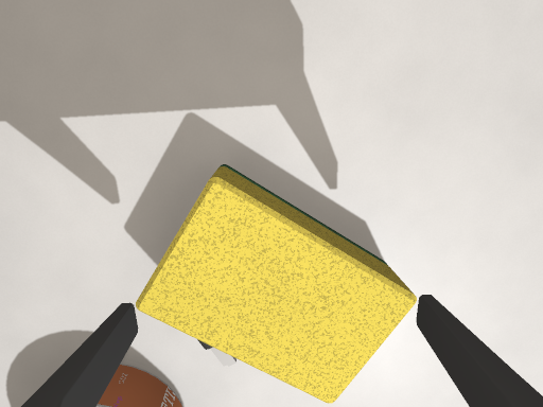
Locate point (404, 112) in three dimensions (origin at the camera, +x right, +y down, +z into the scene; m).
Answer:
(0.063, -0.043, 0.152)

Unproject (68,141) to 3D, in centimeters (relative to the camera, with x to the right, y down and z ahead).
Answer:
(-9.4, -2.9, 14.8)

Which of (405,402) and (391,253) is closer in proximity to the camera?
(391,253)

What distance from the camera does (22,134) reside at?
14.6cm

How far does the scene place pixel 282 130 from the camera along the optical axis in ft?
0.50

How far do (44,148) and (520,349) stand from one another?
28.1 centimetres

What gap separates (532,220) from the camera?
16.9cm

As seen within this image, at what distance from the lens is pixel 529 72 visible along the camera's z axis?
0.15m

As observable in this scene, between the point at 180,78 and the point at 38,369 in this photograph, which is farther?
the point at 38,369

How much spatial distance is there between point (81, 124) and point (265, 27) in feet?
0.31

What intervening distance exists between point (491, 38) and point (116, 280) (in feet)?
0.71

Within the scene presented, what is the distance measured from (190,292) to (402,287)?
8.9 centimetres

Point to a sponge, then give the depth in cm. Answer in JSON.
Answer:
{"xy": [275, 287], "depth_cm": 13.1}

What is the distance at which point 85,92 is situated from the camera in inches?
5.64

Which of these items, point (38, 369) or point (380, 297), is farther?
point (38, 369)

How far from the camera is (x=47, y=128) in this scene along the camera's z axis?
0.480 ft

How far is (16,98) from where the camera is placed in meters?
0.14

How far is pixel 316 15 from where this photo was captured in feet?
0.46
